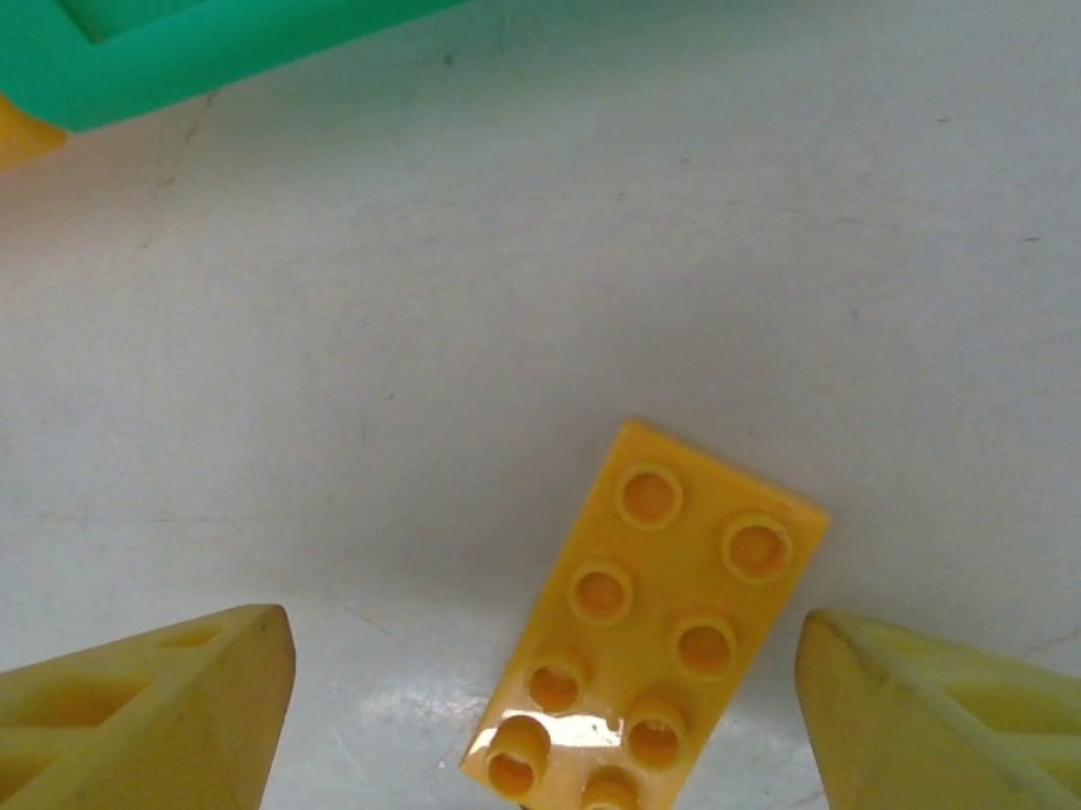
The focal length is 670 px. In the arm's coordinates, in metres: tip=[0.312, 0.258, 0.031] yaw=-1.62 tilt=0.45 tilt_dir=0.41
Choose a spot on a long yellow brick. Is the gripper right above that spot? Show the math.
Long yellow brick: pixel (651, 625)
Going straight down, the gripper lands at: (557, 620)
Gap right in the picture ≈ 0.015 m
Gap up in the picture ≈ 0.002 m
Picture right, in the arm's axes = (cos(yaw), sin(yaw)) = (cos(-1.62), sin(-1.62)) = (-0.049, -0.999)
Picture up, in the arm's axes = (-sin(yaw), cos(yaw)) = (0.999, -0.049)
Move = gap right × picture right + gap up × picture up = 0.015 × (-0.049, -0.999) + 0.002 × (0.999, -0.049) = (0.001, -0.015) m
Goal = tip + move = (0.312, 0.258) + (0.001, -0.015) = (0.313, 0.243) m
Distance to move = √(0.001² + (-0.015)²) = 0.015 m
Lined up (within 0.02 m)? 0.015 < 0.02, so yes
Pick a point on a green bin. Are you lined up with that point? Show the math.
Green bin: pixel (220, 51)
Going straight down, the gripper lands at: (557, 620)
Gap right in the picture ≈ -0.037 m
Gap up in the picture ≈ 0.077 m
Picture right, in the arm's axes = (cos(yaw), sin(yaw)) = (cos(-1.62), sin(-1.62)) = (-0.049, -0.999)
Picture up, in the arm's axes = (-sin(yaw), cos(yaw)) = (0.999, -0.049)
Move = gap right × picture right + gap up × picture up = -0.037 × (-0.049, -0.999) + 0.077 × (0.999, -0.049) = (0.079, 0.033) m
Goal = tip + move = (0.312, 0.258) + (0.079, 0.033) = (0.391, 0.291) m
Distance to move = √(0.079² + 0.033²) = 0.086 m
Lined up (within 0.02 m)? 0.086 ≥ 0.02, so no
